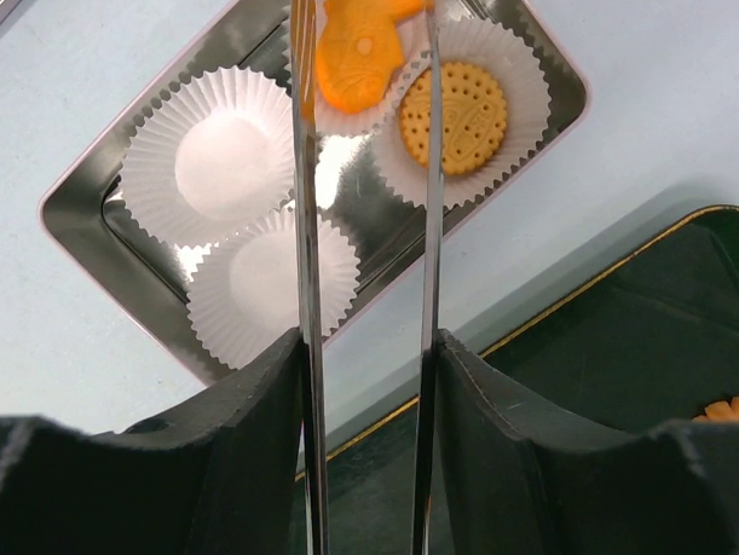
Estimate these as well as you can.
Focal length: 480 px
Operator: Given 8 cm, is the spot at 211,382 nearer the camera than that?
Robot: no
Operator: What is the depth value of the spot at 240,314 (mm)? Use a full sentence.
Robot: The spot at 240,314 appears at a camera distance of 223 mm.
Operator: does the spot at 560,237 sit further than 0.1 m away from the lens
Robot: yes
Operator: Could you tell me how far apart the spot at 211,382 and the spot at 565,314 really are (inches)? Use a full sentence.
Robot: The distance separating the spot at 211,382 and the spot at 565,314 is roughly 6.8 in.
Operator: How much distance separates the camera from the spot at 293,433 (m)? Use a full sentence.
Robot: The spot at 293,433 has a depth from the camera of 0.123 m.
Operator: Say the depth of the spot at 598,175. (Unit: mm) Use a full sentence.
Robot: In camera coordinates, the spot at 598,175 has a depth of 230 mm.
